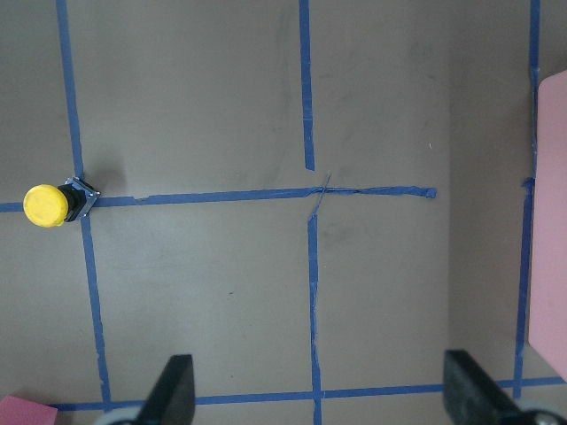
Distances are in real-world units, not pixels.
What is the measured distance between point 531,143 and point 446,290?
0.18 meters

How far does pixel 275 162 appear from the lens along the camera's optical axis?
434 millimetres

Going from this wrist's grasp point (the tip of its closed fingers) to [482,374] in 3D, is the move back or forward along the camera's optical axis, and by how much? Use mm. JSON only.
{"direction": "back", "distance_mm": 35}

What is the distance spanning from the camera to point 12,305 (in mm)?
455

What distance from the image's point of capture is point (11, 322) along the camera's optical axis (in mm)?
458

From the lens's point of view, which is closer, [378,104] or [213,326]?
[378,104]

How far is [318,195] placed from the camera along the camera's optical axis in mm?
440

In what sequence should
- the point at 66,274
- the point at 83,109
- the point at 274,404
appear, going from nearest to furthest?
the point at 83,109 < the point at 66,274 < the point at 274,404

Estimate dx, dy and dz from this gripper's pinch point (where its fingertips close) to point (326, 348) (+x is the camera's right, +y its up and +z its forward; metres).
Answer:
(0.035, -0.096, 0.309)

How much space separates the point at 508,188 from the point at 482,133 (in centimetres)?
6.7

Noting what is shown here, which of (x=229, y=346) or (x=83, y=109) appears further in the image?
(x=229, y=346)

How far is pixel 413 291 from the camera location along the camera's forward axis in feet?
1.51

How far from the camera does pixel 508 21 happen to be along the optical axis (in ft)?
1.36

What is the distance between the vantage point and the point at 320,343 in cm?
46.8

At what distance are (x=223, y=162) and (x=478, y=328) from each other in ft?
1.12

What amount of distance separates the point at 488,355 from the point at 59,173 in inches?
20.33

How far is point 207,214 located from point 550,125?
0.36m

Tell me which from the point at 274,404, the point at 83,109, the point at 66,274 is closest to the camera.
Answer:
the point at 83,109

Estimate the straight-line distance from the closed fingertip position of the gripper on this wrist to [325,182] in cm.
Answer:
29.4

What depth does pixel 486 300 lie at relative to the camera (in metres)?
0.46

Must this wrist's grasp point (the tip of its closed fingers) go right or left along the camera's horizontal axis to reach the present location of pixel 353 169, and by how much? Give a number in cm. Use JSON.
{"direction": "right", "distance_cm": 6.1}

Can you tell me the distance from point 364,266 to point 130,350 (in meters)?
0.28

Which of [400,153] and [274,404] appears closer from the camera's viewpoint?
[400,153]

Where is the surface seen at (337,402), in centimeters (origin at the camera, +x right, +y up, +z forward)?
(6.1, -22.0, 48.0)

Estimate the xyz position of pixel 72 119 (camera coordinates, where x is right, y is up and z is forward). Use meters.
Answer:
(-0.219, 0.097, 0.423)

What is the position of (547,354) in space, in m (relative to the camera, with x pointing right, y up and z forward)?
(0.276, -0.147, 0.429)

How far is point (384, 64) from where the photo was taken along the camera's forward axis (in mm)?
419
